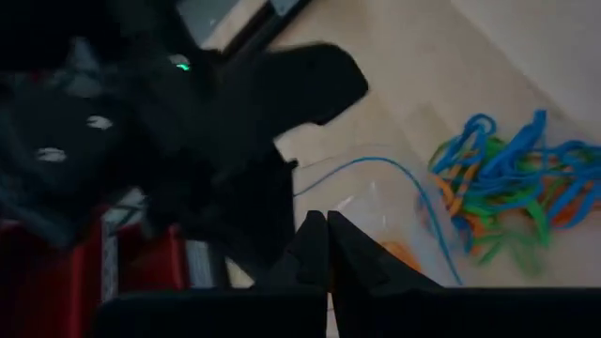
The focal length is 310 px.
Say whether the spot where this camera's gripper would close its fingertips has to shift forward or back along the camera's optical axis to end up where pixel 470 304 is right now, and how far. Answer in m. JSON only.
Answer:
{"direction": "back", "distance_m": 0.074}

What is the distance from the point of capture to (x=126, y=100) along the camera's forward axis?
135 mm

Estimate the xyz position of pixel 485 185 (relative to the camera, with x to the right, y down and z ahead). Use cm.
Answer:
(16.6, 1.2, 27.4)

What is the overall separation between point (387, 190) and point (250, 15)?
45.7 cm

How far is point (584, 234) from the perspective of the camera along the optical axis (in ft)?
0.818

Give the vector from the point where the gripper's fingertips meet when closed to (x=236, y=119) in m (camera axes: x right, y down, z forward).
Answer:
(-0.030, -0.035, -0.017)

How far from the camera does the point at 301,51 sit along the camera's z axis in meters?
0.105

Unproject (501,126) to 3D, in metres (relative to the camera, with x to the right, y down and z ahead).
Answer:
(0.201, -0.046, 0.303)

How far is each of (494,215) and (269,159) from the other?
24.7 centimetres

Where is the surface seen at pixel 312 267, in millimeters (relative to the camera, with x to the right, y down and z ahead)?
(2, 21, 66)

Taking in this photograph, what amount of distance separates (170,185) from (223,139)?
65 mm

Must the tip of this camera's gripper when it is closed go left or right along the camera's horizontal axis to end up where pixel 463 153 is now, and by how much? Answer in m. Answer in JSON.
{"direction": "right", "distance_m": 0.149}

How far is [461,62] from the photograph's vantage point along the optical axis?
34.3cm

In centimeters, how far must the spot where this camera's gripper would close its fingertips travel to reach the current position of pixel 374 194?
27.4

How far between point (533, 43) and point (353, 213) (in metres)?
0.261

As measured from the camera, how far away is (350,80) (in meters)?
0.116

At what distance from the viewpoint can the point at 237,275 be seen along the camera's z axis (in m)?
0.485

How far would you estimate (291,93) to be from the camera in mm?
95

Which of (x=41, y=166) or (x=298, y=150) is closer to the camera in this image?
(x=41, y=166)

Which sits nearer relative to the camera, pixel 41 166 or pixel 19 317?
pixel 41 166

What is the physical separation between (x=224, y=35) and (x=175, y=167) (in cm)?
58.8

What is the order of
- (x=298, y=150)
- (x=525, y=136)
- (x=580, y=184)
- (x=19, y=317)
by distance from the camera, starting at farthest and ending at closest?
1. (x=19, y=317)
2. (x=298, y=150)
3. (x=525, y=136)
4. (x=580, y=184)

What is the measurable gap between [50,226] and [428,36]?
409 mm

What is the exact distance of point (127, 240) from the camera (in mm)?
1228

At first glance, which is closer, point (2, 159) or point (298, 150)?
point (2, 159)

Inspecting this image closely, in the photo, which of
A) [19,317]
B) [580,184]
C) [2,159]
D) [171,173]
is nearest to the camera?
[2,159]

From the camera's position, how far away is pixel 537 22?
0.305 meters
